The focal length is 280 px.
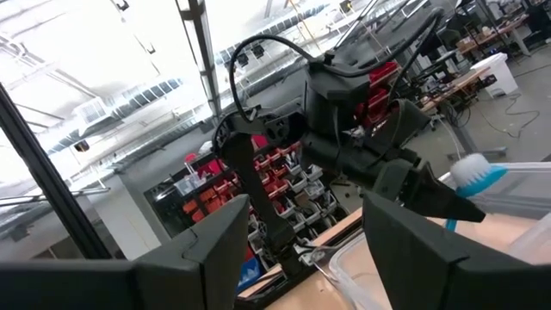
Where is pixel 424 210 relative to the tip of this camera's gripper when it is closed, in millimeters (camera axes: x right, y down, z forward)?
(146, 38, 185)

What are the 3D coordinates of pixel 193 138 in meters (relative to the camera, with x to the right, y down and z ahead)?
(-1.512, -0.337, 5.046)

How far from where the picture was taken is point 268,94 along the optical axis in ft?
16.200

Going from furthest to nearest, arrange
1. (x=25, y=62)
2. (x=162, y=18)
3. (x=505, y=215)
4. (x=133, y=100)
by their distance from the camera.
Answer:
(x=133, y=100) > (x=162, y=18) > (x=25, y=62) > (x=505, y=215)

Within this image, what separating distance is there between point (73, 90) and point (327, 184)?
3.144m

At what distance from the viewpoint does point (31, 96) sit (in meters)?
2.986

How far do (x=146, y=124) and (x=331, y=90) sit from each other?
465.0 centimetres

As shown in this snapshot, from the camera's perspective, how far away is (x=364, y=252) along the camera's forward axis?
0.374 m

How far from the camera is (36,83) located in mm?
2875

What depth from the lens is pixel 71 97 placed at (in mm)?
3348

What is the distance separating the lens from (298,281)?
2.274 ft

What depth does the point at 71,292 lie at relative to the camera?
36mm

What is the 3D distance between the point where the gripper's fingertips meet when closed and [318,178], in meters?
2.331

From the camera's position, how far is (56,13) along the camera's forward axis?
92.29 inches

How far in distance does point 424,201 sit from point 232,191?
2.309 meters

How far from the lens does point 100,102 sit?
3564mm

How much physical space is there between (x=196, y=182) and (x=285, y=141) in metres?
2.582

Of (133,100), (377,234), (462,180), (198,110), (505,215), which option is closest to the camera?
(377,234)

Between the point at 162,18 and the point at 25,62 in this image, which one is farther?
the point at 162,18

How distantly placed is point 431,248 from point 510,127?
12.459 feet

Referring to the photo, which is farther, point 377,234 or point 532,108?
point 532,108

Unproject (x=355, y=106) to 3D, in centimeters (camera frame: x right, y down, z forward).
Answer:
(8.6, -5.5, 30.5)

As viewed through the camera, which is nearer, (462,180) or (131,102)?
(462,180)

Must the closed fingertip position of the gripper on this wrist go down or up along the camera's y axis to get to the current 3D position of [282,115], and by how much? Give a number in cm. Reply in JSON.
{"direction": "up", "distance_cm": 7.3}

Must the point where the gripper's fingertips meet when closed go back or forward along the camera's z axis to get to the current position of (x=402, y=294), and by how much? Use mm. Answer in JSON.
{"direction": "back", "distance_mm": 31}

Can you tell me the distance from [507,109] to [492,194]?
13.421ft

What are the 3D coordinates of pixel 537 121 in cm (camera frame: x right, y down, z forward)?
(258.6, -34.7, 273.2)
